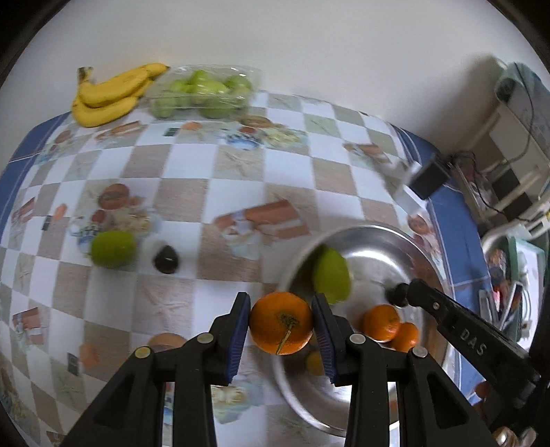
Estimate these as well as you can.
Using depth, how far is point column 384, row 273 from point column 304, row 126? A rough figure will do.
That's roughly 0.26 metres.

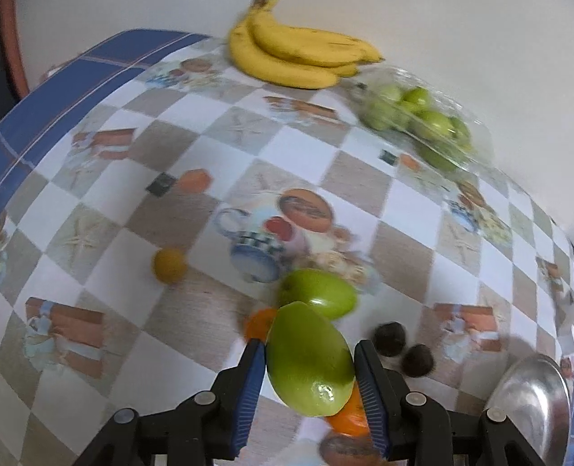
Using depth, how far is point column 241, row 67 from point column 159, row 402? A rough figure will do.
That's roughly 0.39 metres.

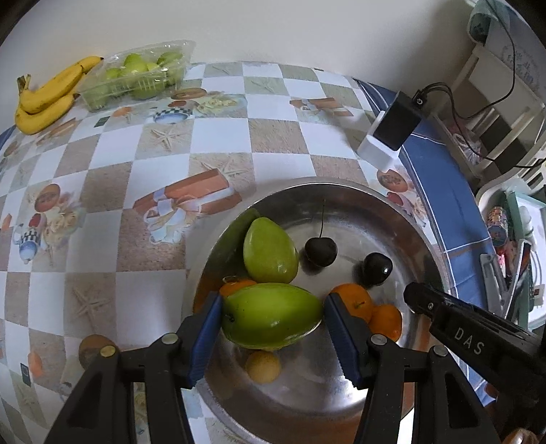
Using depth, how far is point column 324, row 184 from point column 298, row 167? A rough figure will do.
That's roughly 0.06 metres.

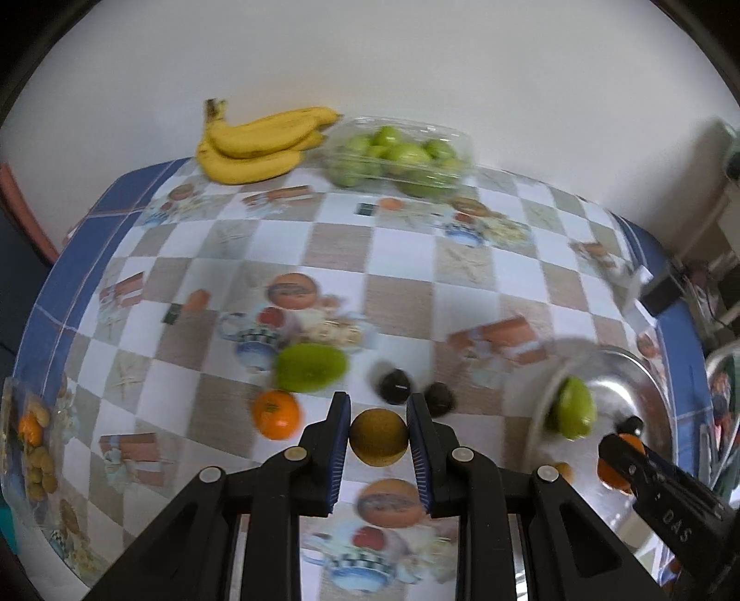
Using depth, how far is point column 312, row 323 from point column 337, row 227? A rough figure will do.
That's roughly 0.12 metres.

